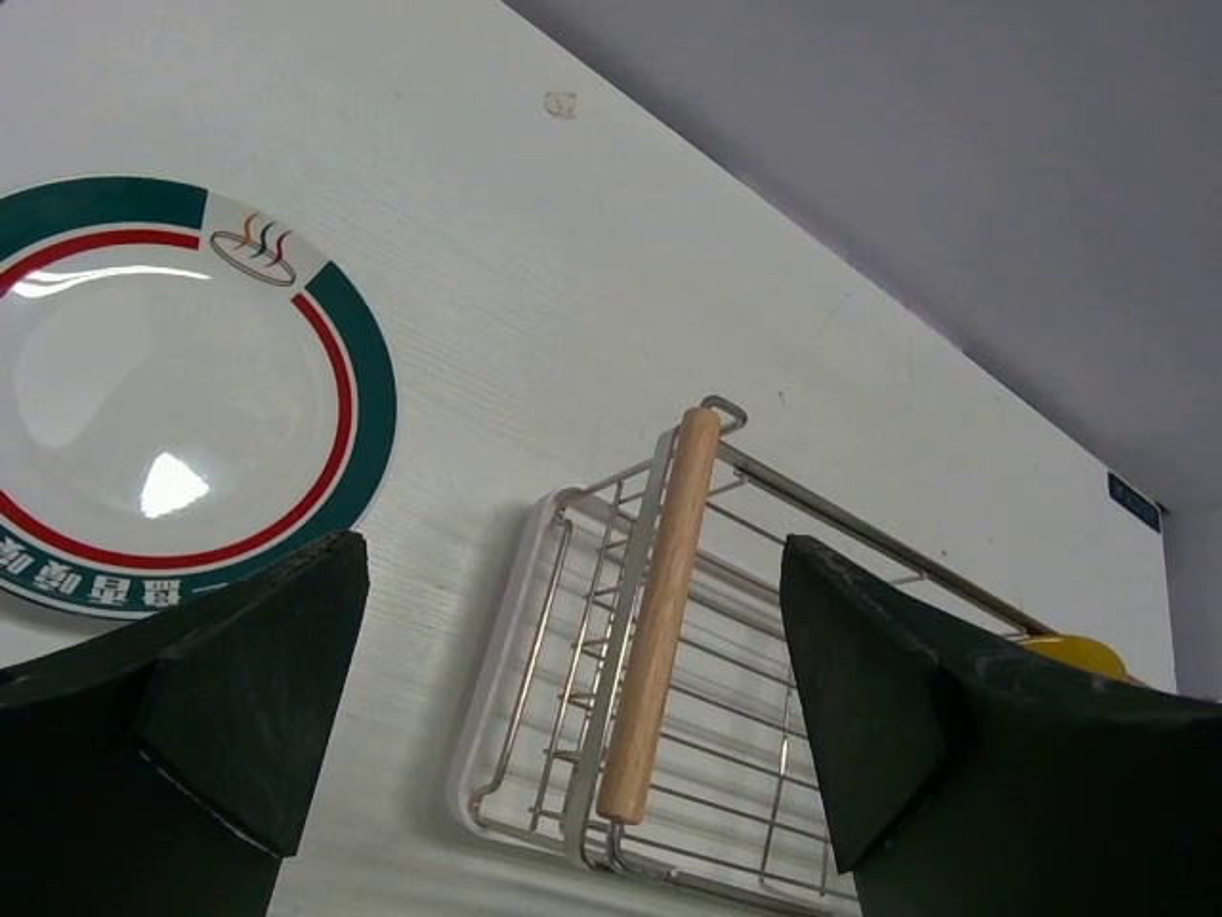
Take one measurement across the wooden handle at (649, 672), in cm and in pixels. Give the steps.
Real span ≈ 14.2 cm
Opposite edges: (617, 820), (708, 409)
Span in pixels = √((708 - 617)² + (820 - 409)²) = 421 px
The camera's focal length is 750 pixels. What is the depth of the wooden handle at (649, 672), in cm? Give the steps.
Depth = focal length × real span / span in pixels = 750 × 14.2 / 421 = 25.3 cm
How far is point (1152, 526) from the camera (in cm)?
84.8
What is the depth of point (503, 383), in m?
0.45
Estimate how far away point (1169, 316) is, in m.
0.65
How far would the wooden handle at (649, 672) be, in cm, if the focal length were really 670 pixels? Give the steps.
Depth = focal length × real span / span in pixels = 670 × 14.2 / 421 = 22.6 cm
